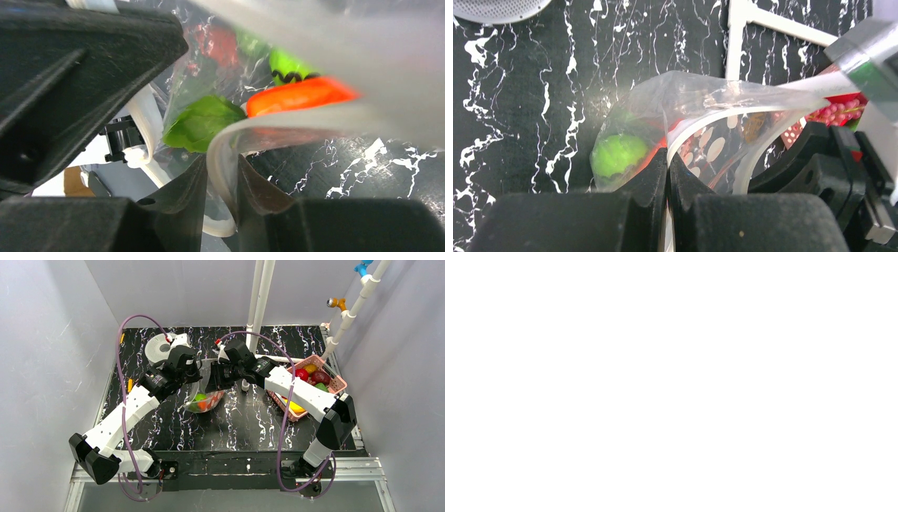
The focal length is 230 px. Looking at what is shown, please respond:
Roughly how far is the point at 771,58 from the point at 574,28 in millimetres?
386

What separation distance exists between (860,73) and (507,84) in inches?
15.75

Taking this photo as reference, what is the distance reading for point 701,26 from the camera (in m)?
0.430

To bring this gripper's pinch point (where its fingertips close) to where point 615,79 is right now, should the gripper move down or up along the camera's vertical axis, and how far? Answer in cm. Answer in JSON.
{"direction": "up", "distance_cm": 9.9}

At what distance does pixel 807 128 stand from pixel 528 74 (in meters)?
0.369

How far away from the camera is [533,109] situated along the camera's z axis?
341 mm

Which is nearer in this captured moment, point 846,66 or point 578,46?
point 846,66

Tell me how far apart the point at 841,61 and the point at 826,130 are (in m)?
0.052

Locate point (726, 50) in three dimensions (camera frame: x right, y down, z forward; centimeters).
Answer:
(11.0, -15.3, 44.6)

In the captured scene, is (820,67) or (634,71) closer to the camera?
(634,71)

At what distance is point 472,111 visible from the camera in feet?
1.038

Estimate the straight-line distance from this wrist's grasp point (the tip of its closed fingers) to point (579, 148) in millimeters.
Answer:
255

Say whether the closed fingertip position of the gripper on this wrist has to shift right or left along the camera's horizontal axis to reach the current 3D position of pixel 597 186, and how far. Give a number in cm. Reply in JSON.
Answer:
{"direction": "left", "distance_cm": 11.3}

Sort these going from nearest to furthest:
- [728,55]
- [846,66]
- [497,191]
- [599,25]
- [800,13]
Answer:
[846,66]
[497,191]
[599,25]
[728,55]
[800,13]

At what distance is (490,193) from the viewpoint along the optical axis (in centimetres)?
32.2

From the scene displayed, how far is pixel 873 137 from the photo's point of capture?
12.1cm

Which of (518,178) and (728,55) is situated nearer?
(518,178)

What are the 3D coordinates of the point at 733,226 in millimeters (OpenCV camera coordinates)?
(8, 13, 31)

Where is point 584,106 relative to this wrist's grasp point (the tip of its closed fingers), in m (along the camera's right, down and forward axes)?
(-0.137, -0.053, 0.214)

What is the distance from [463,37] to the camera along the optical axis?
31.5cm

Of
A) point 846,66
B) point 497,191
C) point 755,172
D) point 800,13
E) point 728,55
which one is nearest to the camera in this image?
point 846,66

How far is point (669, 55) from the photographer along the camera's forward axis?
0.409 m

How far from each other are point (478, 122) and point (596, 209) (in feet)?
1.279

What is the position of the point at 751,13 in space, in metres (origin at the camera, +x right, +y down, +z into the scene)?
(0.156, -0.221, 0.436)

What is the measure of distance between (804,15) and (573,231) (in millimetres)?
638

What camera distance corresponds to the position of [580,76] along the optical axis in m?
0.362

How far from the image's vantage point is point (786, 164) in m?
0.148
